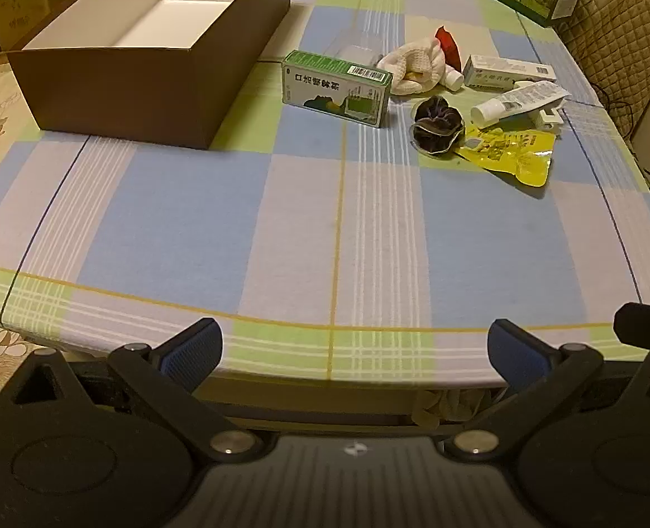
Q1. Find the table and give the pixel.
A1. [344, 214]

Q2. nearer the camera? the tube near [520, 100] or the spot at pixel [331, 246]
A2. The spot at pixel [331, 246].

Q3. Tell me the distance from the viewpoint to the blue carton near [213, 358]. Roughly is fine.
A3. The camera can't see the blue carton from here.

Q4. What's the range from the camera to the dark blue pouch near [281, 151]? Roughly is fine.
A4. I don't see the dark blue pouch anywhere in the frame.

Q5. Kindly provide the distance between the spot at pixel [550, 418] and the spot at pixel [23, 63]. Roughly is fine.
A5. 491 millimeters.

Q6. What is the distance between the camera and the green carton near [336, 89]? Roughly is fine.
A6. 394 millimeters.

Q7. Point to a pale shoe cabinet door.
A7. There isn't a pale shoe cabinet door in this view.

